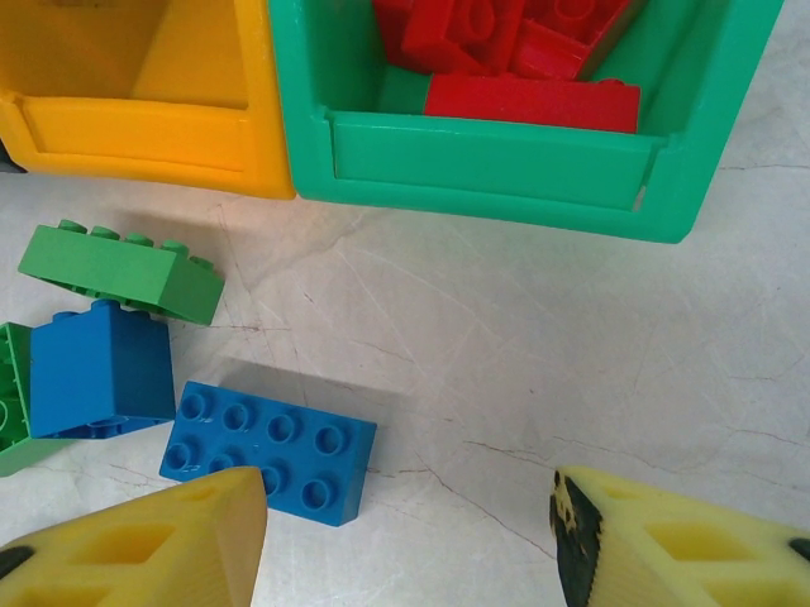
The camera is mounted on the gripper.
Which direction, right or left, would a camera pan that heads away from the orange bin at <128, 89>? right
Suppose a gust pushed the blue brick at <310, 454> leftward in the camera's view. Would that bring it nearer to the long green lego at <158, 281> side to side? yes
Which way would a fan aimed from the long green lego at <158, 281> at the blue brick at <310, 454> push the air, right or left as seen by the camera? right
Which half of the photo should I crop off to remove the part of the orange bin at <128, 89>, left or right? left
